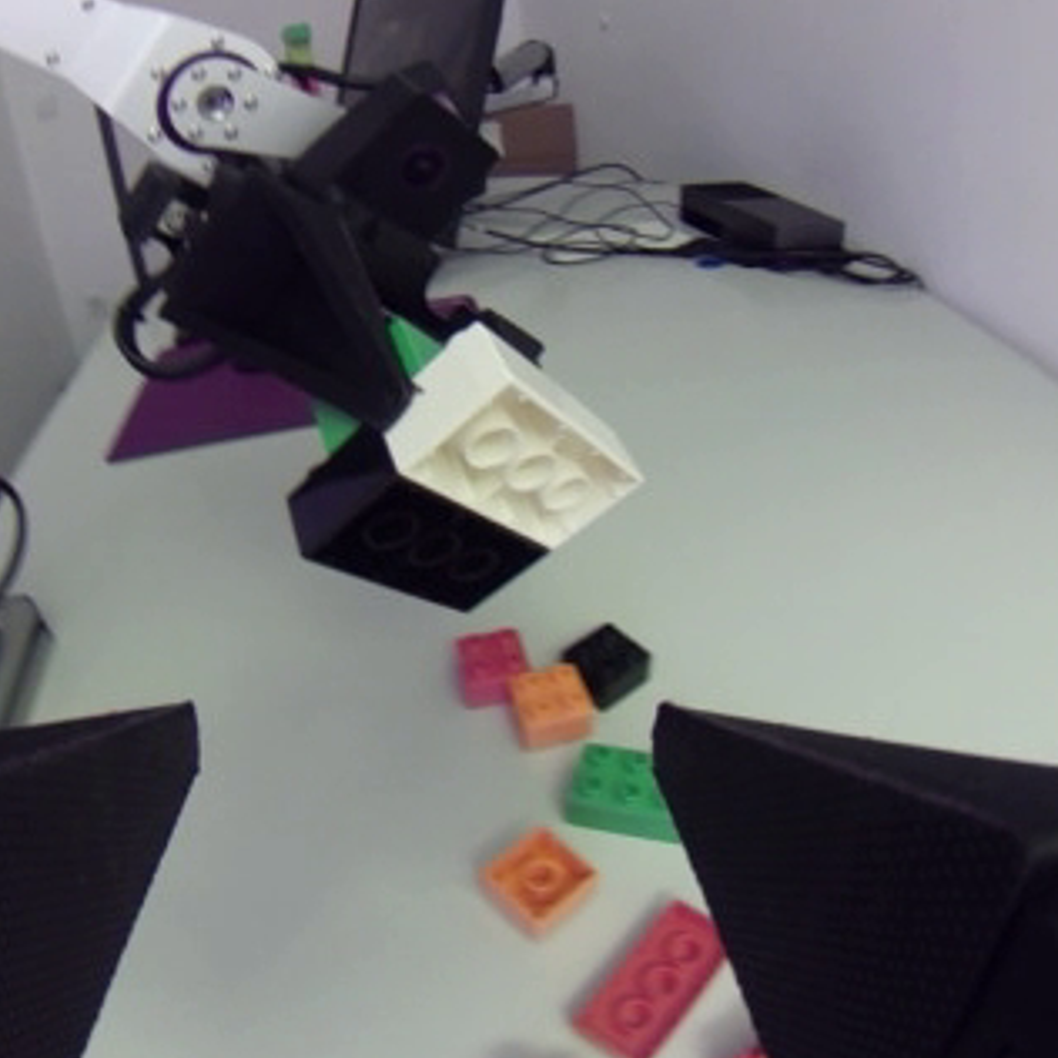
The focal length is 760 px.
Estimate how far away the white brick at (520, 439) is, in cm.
17.1
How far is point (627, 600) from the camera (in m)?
0.40
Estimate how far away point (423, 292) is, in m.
0.25
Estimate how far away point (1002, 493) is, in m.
0.43
